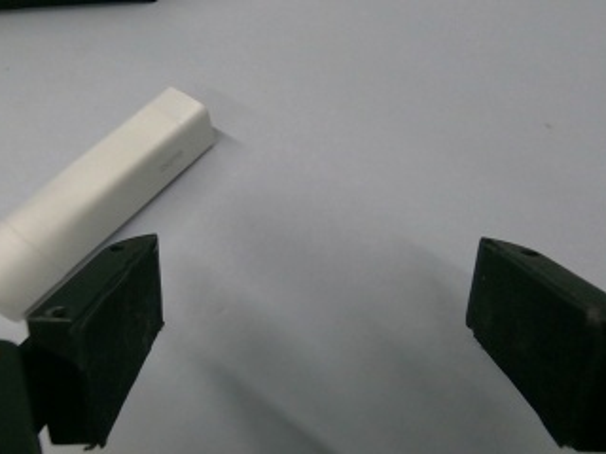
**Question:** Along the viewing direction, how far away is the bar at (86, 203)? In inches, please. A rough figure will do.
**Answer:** 5 inches or so.

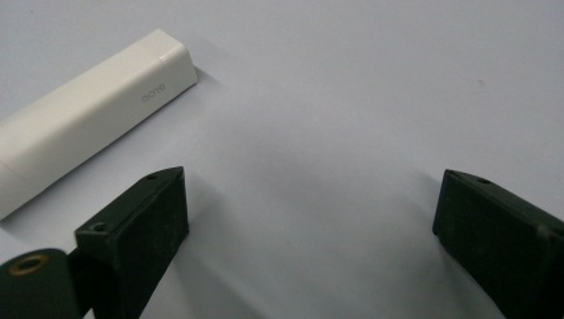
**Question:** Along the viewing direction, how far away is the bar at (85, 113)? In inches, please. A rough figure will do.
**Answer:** 4 inches or so.

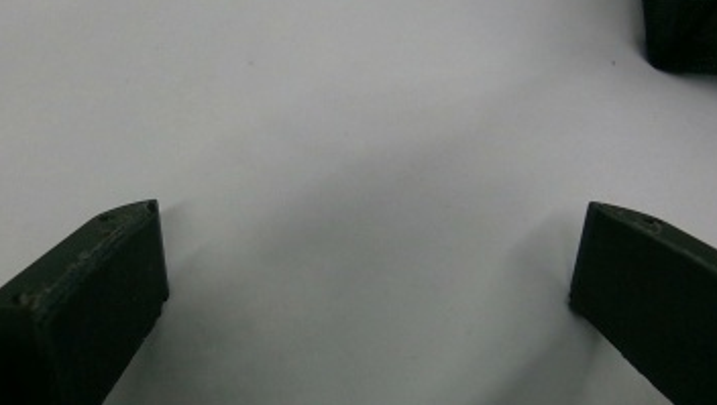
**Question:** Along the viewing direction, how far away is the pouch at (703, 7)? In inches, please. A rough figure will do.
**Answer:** 5 inches or so.

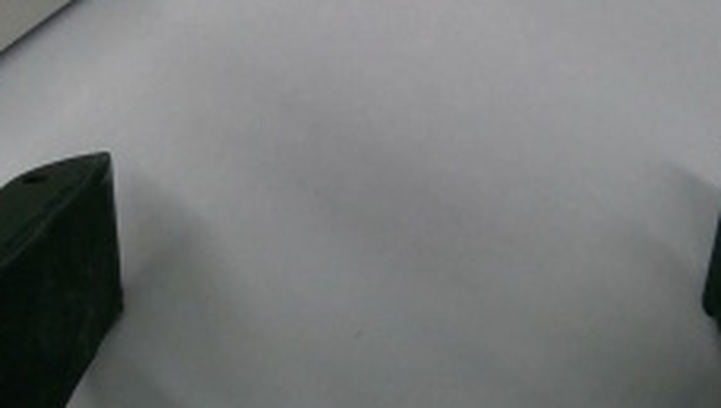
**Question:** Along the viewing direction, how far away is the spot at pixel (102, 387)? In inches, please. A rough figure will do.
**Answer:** 4 inches or so.

